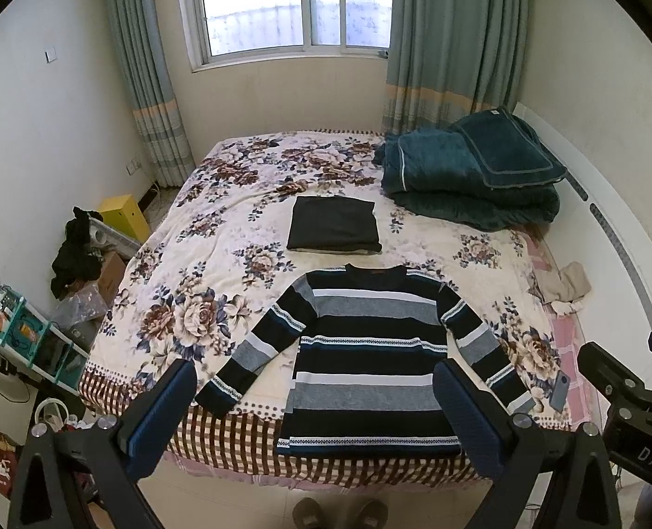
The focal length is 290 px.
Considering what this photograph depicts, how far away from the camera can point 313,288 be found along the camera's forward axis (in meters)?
0.875

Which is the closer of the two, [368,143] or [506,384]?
[506,384]

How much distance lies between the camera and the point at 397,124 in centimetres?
159.0

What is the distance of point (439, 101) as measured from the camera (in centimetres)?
145.5

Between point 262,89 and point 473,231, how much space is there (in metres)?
1.487

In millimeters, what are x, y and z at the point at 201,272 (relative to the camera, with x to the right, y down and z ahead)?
(-427, 26, 921)

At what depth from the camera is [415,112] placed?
5.081 ft

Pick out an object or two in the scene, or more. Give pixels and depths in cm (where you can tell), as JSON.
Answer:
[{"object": "curtained window", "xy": [293, 8]}, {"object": "striped sweater", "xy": [372, 355], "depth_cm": 73.9}, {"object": "phone", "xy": [560, 391]}, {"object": "floral-covered bed", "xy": [228, 221], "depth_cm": 108.7}, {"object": "folded dark garment", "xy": [333, 229], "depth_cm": 96.0}, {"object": "yellow box", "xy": [123, 213], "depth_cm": 140.3}]

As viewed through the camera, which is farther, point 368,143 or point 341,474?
point 368,143

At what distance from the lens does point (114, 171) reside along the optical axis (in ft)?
4.993

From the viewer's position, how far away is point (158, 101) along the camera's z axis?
1.459 meters

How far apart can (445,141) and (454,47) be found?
0.765m

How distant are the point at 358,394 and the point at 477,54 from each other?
1.818 meters

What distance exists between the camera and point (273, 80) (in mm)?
1514

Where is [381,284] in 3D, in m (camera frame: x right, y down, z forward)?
(0.176, 0.064, 0.894)

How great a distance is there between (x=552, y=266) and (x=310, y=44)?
5.968 ft

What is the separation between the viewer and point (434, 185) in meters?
1.027
